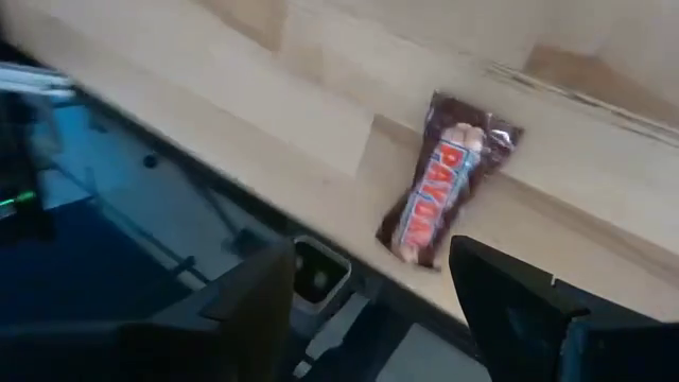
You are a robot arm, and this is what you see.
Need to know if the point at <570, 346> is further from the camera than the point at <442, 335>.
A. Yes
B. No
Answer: B. No
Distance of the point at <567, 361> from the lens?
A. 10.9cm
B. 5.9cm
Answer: B. 5.9cm
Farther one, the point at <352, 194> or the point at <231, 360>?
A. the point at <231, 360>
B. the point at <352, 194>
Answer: B. the point at <352, 194>
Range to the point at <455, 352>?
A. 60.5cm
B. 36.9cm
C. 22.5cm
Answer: C. 22.5cm
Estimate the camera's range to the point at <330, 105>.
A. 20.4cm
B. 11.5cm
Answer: A. 20.4cm
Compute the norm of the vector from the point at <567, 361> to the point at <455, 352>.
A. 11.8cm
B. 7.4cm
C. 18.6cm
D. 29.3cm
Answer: C. 18.6cm
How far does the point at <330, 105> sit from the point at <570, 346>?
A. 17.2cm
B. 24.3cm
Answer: A. 17.2cm
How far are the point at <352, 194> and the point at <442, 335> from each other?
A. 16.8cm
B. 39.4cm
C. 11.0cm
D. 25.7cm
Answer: C. 11.0cm
